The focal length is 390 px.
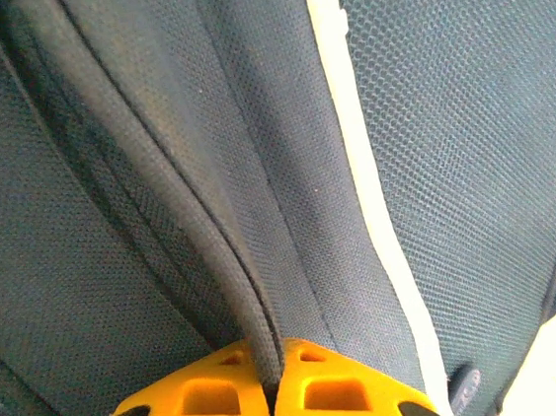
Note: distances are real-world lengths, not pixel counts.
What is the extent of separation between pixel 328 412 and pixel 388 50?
7.8cm

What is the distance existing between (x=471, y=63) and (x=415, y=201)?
0.040m

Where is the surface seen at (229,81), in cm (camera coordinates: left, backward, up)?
(1.0, -8.0, 2.6)

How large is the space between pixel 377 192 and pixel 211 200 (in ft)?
0.174

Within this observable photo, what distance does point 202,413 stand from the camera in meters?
0.072

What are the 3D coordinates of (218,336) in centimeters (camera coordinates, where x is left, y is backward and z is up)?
(1.4, -9.1, -3.1)

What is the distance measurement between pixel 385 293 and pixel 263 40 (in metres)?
0.077

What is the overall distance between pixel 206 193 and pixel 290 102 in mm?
32

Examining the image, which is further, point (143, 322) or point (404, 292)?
point (404, 292)

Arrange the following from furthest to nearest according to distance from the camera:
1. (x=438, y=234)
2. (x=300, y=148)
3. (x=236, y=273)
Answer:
(x=438, y=234)
(x=300, y=148)
(x=236, y=273)

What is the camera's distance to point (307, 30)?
81 millimetres

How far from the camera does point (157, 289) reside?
8.4 cm

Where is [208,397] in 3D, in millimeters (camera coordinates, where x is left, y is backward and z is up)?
(13, -71, -36)

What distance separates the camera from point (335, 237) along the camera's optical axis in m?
0.099

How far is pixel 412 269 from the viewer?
118 millimetres

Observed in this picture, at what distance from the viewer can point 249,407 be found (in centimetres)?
6.2

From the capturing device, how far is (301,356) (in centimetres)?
8.0

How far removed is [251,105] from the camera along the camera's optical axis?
0.083 m

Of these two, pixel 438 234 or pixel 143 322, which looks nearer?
pixel 143 322

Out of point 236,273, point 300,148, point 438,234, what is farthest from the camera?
point 438,234

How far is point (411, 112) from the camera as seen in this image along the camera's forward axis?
100 millimetres

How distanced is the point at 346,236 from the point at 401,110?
3.5 cm

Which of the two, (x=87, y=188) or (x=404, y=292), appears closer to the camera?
(x=87, y=188)
